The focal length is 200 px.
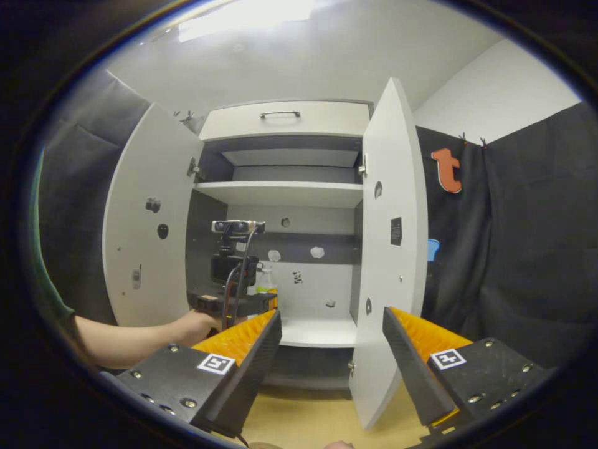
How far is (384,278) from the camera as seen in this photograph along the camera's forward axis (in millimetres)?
279

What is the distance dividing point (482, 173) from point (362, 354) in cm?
120.7

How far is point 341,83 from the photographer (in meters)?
1.542

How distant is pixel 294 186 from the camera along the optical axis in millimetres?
475

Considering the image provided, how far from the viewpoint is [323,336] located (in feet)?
1.569

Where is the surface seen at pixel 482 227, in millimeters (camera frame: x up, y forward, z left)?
(-9, 720, -950)

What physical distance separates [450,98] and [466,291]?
6.318ft

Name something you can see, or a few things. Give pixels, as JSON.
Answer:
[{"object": "bottle", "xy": [266, 282]}]

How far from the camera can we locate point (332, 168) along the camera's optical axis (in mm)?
736

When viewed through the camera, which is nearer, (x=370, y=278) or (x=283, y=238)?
(x=370, y=278)

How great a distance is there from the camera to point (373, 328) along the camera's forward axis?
0.302 m

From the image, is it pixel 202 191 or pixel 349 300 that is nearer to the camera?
pixel 202 191

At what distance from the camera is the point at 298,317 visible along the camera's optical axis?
2.052 ft

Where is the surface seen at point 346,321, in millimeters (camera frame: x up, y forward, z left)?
(-370, 586, -148)

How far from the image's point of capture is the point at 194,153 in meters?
0.472

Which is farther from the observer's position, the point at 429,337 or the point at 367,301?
the point at 367,301

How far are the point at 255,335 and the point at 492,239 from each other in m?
1.186

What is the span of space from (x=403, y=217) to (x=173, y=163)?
49.3 cm
